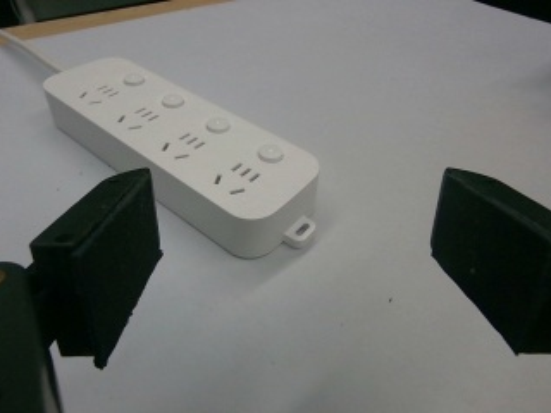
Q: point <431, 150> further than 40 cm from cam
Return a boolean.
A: False
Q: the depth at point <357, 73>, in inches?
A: ~14.7 in
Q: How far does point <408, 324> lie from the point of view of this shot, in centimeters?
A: ~17.9 cm
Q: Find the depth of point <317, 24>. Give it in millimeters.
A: ~464 mm
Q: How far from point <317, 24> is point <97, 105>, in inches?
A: ~12.7 in
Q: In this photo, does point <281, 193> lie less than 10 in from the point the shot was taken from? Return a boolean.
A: True
